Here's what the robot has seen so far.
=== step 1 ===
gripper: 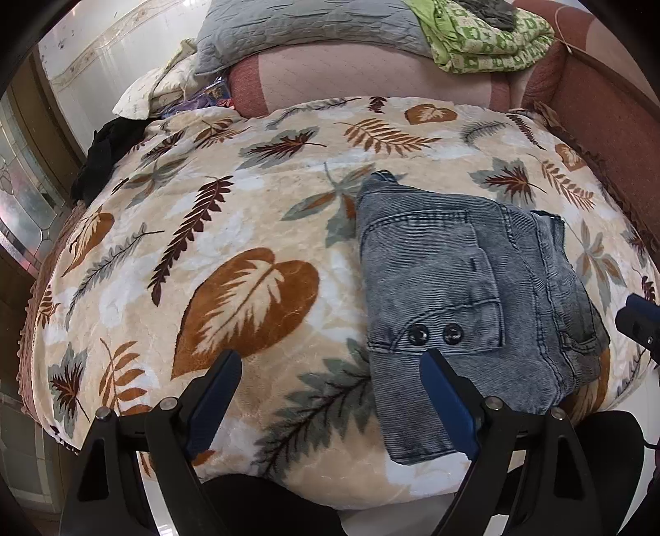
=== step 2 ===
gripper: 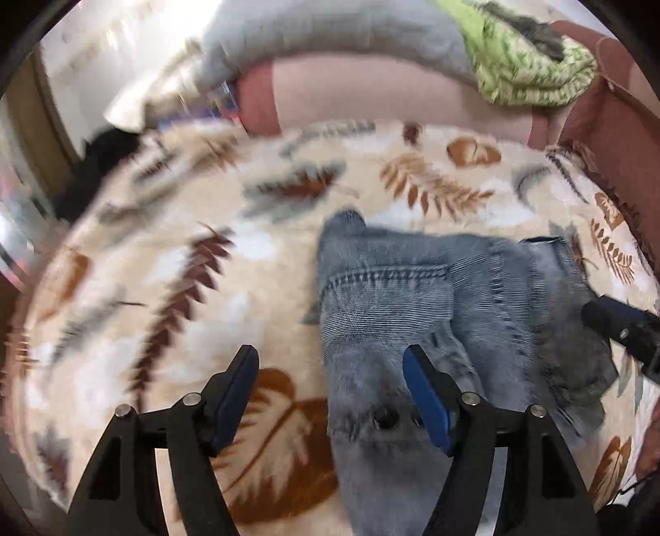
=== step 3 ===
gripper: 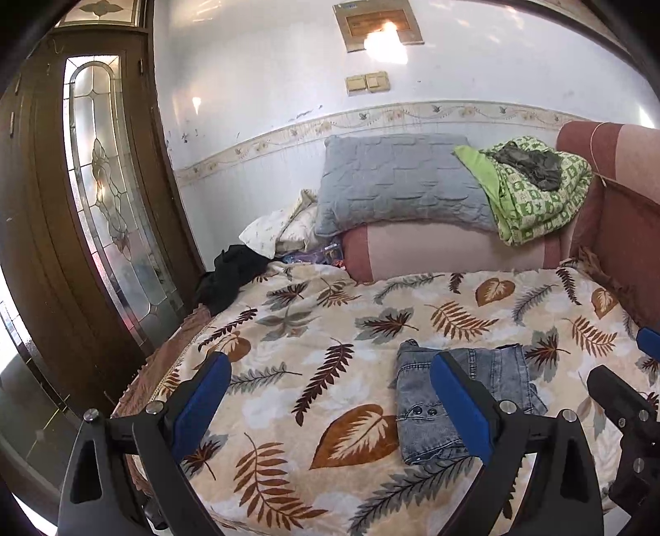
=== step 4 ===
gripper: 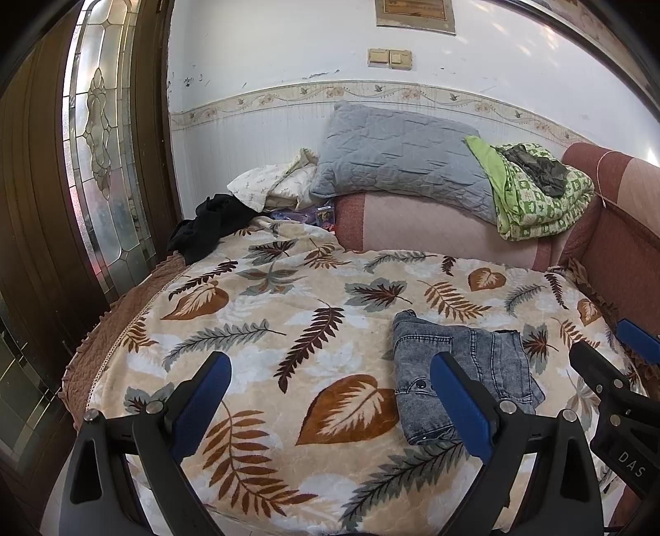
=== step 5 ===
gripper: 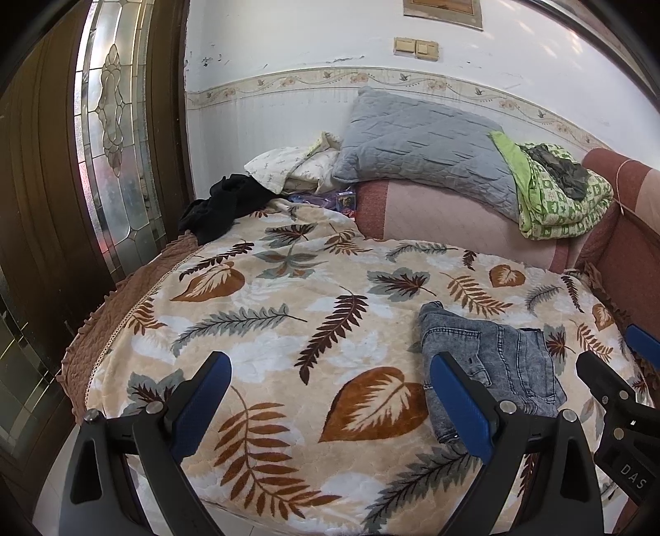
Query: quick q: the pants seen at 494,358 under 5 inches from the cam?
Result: no
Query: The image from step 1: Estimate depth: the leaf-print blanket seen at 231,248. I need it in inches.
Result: 10.5
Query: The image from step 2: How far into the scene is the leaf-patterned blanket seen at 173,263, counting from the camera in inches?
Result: 9.8
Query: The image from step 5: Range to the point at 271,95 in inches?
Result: 33.5
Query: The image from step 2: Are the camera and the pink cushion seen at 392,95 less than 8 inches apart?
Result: no
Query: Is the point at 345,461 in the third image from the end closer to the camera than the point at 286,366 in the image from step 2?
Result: no
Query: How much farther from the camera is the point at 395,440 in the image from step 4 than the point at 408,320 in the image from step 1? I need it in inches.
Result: 4.8
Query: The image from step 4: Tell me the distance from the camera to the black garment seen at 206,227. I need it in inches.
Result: 28.8
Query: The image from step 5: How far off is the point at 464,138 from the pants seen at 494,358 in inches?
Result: 26.7
